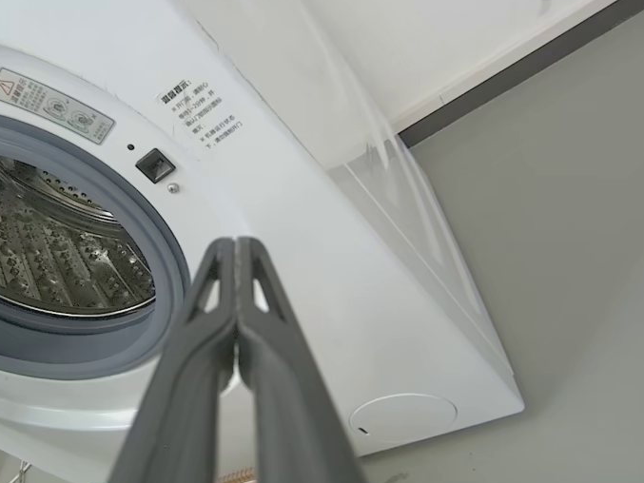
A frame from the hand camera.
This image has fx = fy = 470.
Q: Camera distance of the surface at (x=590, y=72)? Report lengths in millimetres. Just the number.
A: 852
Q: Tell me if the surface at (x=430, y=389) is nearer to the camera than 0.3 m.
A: no
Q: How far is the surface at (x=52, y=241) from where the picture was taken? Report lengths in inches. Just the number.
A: 28.5
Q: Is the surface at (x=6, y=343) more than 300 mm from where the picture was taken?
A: yes
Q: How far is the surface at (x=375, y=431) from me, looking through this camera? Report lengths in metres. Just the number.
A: 0.567
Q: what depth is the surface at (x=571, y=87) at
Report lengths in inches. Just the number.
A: 33.7
